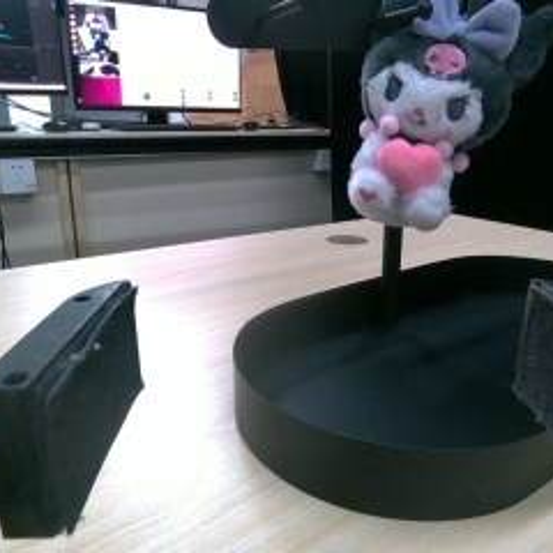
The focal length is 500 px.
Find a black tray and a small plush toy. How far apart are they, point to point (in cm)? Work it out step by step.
Black tray: at (381, 415), depth ≈ 23.6 cm
Small plush toy: at (443, 74), depth ≈ 24.4 cm
Gap across the image ≈ 16.8 cm
Depth gap = 24.4 - 23.6 = 0.8 cm
Total distance = sqrt(gap across the image^2 + depth gap^2) = sqrt(16.8^2 + 0.8^2) = 16.8 cm
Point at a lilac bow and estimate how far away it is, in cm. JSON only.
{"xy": [491, 28], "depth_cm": 24.4}
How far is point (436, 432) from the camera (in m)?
0.23
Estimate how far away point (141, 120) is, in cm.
183.9
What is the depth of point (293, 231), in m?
0.62
